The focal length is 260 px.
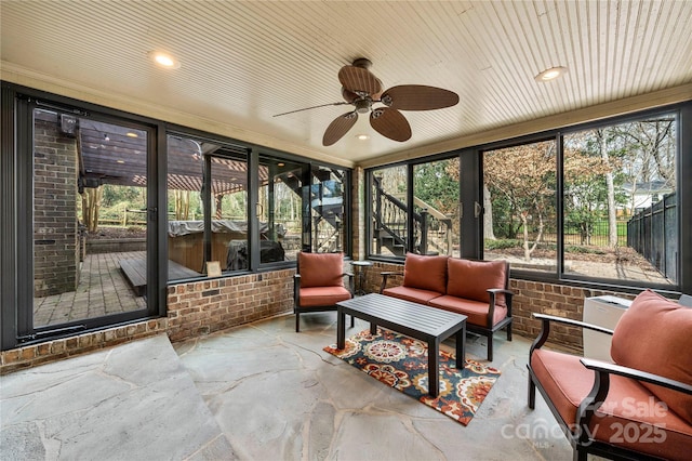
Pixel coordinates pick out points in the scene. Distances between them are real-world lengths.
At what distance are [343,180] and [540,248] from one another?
3.36m

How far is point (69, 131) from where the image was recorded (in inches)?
98.1

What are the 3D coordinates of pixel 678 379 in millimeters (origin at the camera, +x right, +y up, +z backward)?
(1527, -683, -1193)

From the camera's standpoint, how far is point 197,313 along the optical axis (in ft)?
10.2

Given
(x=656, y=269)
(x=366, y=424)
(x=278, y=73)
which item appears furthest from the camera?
(x=656, y=269)

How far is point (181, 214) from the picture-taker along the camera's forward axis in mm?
3131

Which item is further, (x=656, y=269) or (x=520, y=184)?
(x=520, y=184)

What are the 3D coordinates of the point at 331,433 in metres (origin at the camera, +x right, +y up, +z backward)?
(-0.09, -1.30, -1.67)

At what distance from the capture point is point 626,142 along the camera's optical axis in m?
2.80

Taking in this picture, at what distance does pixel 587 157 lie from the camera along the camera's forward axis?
3018 mm

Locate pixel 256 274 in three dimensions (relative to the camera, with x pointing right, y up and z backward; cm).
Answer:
(-127, -62, -370)

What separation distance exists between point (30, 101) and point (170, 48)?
1540 mm

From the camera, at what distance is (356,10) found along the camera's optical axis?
1.52m

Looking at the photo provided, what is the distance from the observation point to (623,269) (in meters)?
2.80

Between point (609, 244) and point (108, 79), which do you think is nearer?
point (108, 79)

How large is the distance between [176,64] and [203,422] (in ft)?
8.49

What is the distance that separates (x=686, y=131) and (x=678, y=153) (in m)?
0.19

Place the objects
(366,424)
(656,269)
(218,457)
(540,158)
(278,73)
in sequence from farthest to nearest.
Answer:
(540,158) → (656,269) → (278,73) → (366,424) → (218,457)

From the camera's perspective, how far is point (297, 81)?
89.9 inches

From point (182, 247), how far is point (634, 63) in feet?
15.2

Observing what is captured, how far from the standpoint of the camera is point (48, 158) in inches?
93.7

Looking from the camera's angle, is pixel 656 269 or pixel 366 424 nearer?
pixel 366 424

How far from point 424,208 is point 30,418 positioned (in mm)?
4714
